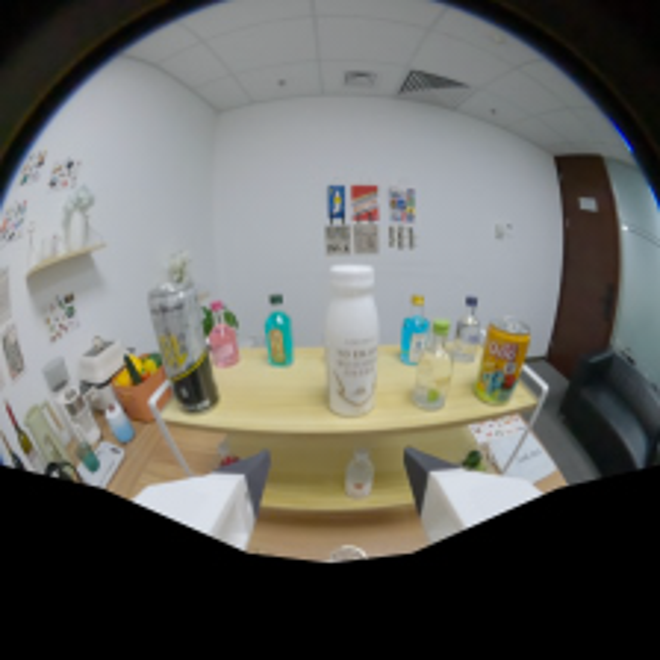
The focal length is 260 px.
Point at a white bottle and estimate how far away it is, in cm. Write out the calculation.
Position in the image: (352, 340)
Edge pixels: (325, 340), (378, 340)
Apparent span = 378 − 325 = 53 px
True span ≈ 4.9 cm
Distance from the camera = focal length × true span / apparent span = 260 × 4.9 / 53 = 24.0 cm
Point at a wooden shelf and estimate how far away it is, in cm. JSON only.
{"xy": [296, 416], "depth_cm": 26.2}
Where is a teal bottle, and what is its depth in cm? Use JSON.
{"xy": [278, 331], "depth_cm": 34.2}
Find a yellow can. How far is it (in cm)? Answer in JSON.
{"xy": [505, 363], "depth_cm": 22.8}
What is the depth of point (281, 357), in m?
0.35
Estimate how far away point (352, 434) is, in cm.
24.3
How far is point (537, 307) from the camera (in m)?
2.10
